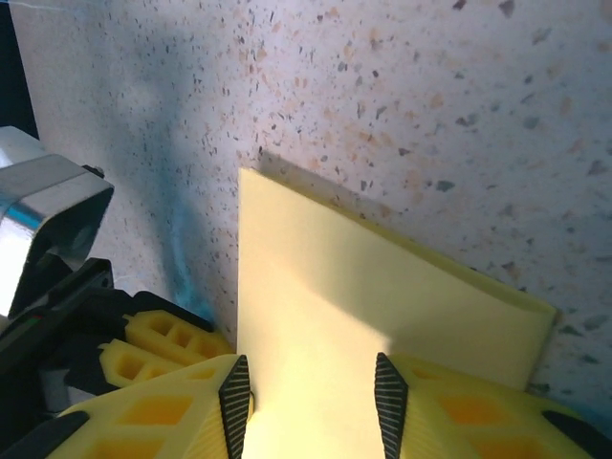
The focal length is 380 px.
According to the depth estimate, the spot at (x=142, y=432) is 6 centimeters from the camera.
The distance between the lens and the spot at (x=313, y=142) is 10 centimeters.
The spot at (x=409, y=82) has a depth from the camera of 8 centimeters.
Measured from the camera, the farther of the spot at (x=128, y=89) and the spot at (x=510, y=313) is the spot at (x=128, y=89).
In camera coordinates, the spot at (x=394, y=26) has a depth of 8 centimeters.
